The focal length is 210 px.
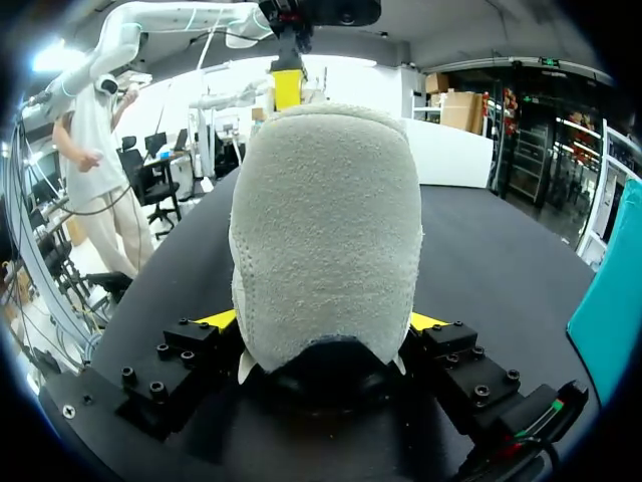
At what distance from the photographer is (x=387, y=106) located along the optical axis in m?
3.882

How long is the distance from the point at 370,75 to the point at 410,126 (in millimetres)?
4616

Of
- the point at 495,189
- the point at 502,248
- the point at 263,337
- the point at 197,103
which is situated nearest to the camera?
the point at 263,337

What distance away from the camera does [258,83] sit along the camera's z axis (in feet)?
3.739

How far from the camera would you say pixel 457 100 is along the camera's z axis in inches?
92.39

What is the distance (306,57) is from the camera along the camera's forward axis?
3.184m

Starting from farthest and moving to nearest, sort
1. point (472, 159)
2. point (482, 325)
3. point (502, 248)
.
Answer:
point (472, 159) > point (502, 248) > point (482, 325)

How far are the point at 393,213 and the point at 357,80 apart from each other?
190.91 inches

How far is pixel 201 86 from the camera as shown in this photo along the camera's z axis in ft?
4.609

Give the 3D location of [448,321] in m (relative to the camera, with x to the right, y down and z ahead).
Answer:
(0.091, 0.061, 0.125)

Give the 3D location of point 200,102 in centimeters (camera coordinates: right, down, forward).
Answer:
(-104.5, -114.4, 132.5)

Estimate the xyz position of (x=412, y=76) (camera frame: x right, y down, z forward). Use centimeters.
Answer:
(210.6, -373.7, 358.5)

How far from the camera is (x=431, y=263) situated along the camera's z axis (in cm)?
18.7

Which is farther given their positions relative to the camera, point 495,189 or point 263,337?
point 495,189

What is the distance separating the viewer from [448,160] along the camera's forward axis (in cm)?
40.7

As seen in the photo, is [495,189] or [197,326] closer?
[197,326]

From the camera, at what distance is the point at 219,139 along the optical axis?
3397mm

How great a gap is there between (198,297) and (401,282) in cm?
15.5

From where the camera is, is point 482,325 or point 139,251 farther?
point 139,251

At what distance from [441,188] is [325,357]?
0.474 meters

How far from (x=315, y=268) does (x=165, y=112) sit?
5.110 m

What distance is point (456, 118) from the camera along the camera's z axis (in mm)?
2468

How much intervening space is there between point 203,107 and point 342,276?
2047mm
